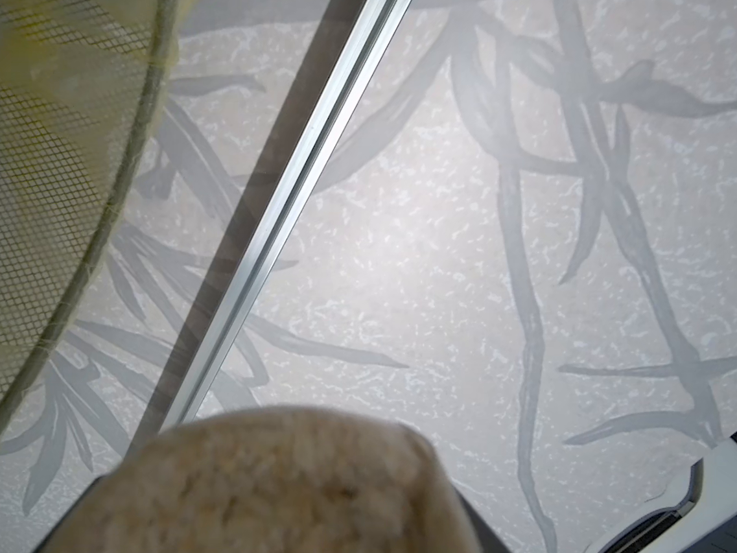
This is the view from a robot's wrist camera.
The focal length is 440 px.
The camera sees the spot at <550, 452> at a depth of 0.59 m.
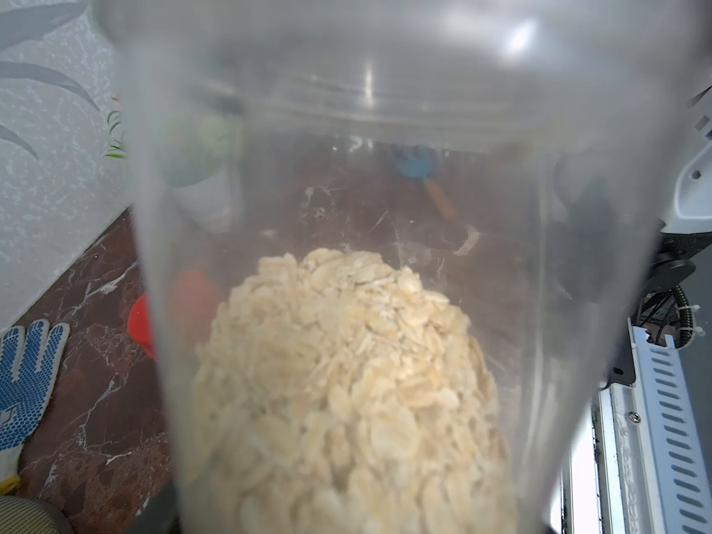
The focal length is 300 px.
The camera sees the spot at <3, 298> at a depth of 0.44 m.
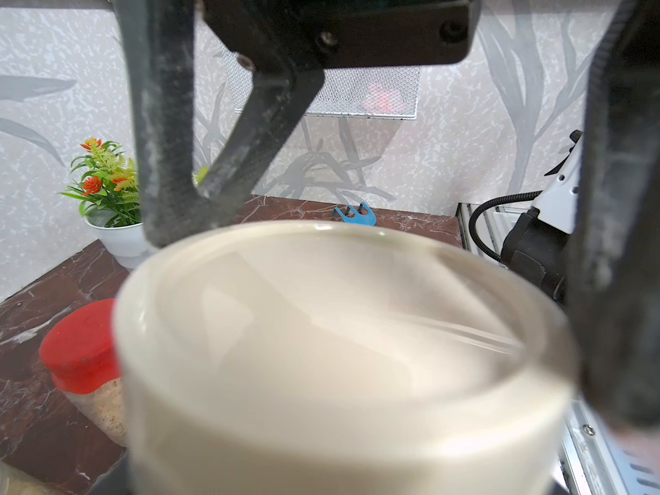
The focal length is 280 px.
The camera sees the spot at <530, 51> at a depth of 0.47 m.
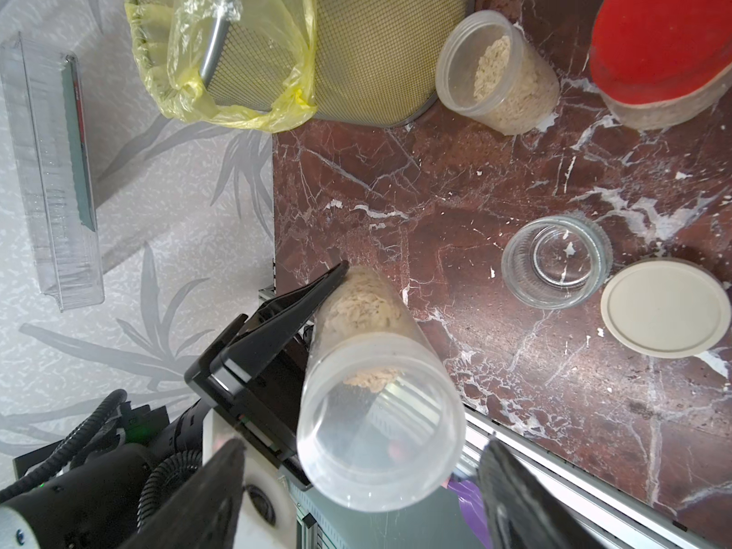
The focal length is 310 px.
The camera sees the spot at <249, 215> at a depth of 0.76 m.
